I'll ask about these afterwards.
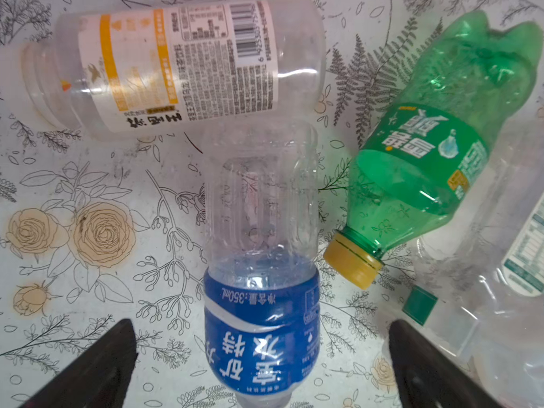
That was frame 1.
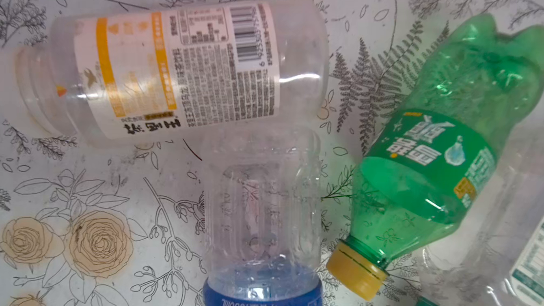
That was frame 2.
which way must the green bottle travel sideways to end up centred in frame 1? left
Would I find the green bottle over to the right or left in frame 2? right
